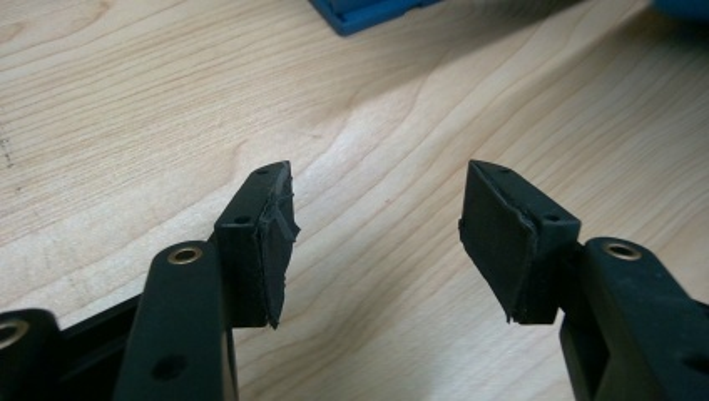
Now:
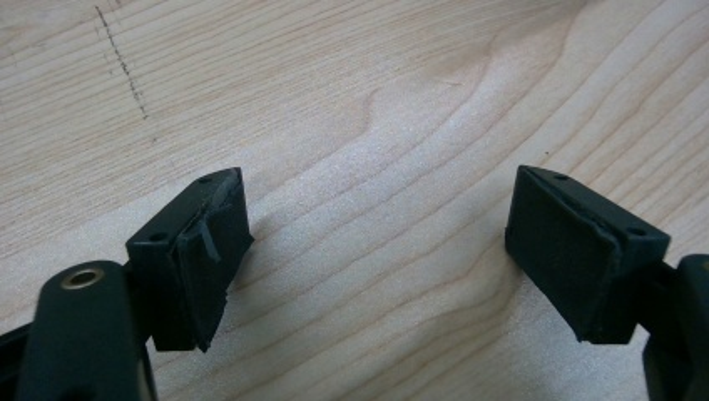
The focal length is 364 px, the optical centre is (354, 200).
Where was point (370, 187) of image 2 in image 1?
hidden
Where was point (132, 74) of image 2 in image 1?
[1, 120]
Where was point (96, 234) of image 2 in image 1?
out of view
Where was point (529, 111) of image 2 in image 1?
[377, 162]
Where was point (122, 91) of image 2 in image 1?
out of view
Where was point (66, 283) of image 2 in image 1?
on the gripper
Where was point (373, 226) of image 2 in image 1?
hidden
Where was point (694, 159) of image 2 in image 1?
hidden
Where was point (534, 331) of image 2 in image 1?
[356, 358]
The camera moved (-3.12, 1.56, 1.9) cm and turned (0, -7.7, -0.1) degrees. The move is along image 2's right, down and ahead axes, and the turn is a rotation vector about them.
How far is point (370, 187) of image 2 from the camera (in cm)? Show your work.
Match in image 1: hidden, so can't triangulate
Depth ≈ 11.1 cm
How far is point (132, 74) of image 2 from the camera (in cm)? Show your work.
Match in image 1: (1, 120)
Lens distortion: small
Corrected for the turn = (1, 120) rotated by (0, 7.7, 0.1) degrees = (86, 128)
Parallax in y = 128 − 74 = 54 px
Pixels from centre = 128 − 200 = -72 px
Depth = (focal length × move down − pixels from centre × move ahead) ÷ parallax = (364 × 1.56 − (-72) × 1.9) ÷ 54 = (567.84 − (-136.8)) ÷ 54 = 704.64 ÷ 54 = 13.0 cm
